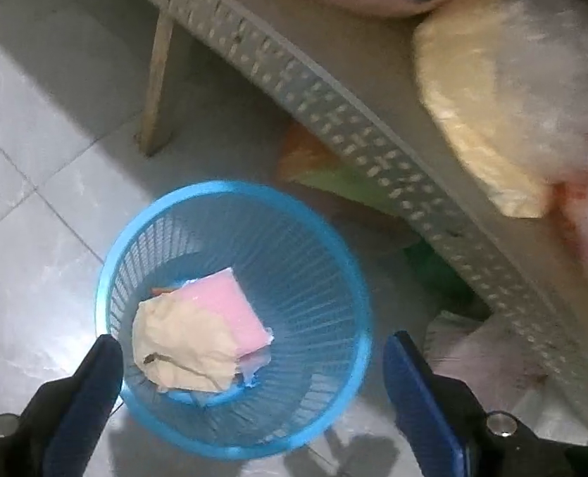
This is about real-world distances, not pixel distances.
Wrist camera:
> Distance between the point at (220, 375) and the point at (95, 139) please
Reply in plain English.
Estimated: 39.3 centimeters.
> Is the point at (104, 60) nearer the camera than the point at (533, 329), or is it the reverse? Reply in plain English.
Closer: the point at (533, 329)
> Could you estimate how far the point at (220, 375) is from the camera? Reply in plain English.
Looks like 48.5 centimeters.
> Between the point at (460, 29) and the point at (95, 139), how much farther out is the latter? Reply in plain English.
Estimated 29.0 centimeters.
